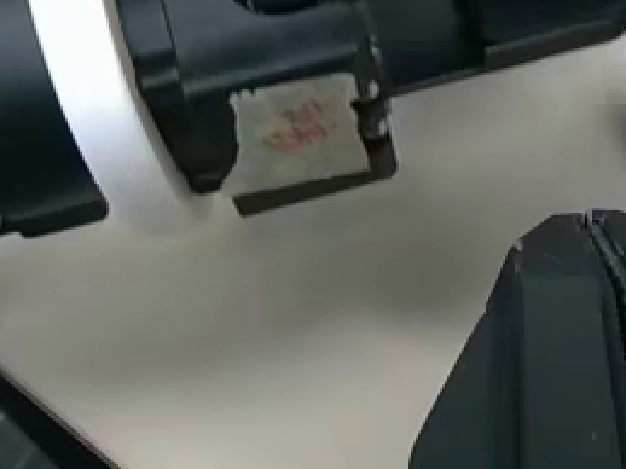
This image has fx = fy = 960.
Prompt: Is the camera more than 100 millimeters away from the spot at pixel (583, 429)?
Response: No.

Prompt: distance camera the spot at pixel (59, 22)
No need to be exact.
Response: 138 millimeters.

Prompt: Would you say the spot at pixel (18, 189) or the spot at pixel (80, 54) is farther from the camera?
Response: The spot at pixel (18, 189).

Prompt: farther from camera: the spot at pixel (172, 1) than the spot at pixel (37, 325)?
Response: No.

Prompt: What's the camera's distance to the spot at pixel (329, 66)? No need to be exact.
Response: 137 millimeters.

